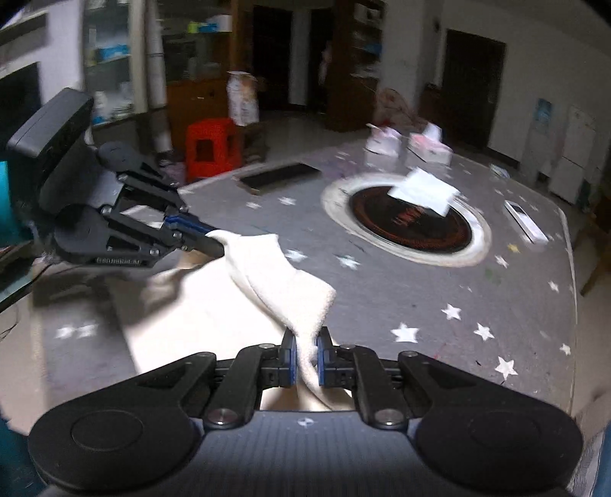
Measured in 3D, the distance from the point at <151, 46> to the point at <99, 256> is 1.993 m.
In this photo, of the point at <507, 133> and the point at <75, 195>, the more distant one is the point at <507, 133>.
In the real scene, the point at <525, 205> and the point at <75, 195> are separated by 0.885 m, point to point.
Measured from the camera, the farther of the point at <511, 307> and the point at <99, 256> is the point at <511, 307>.
